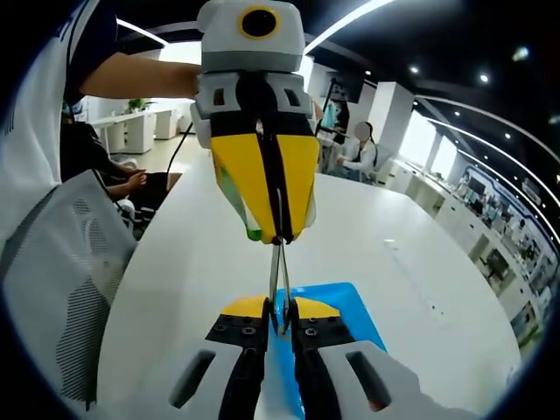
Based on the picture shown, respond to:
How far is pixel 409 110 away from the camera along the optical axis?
2995 millimetres

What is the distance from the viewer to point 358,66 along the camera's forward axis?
9.436 ft

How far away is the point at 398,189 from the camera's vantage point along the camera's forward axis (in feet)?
8.751

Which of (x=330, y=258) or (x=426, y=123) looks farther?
(x=426, y=123)

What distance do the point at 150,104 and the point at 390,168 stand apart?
5407 mm

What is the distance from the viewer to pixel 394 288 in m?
0.315

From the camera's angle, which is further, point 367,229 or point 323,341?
point 367,229

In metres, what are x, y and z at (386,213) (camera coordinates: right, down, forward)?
(0.399, -0.001, 0.631)

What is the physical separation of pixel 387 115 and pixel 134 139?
4.942m

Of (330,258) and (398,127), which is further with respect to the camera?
(398,127)

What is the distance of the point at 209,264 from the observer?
0.912ft

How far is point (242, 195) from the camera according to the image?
0.078 metres

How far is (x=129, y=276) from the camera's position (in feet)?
0.664

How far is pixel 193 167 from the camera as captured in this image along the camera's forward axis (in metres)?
0.578

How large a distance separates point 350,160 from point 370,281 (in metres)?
2.109

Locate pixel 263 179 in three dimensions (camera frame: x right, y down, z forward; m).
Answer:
(-0.008, -0.015, 0.081)

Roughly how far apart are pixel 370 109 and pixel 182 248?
4718 millimetres

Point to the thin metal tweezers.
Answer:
(280, 279)
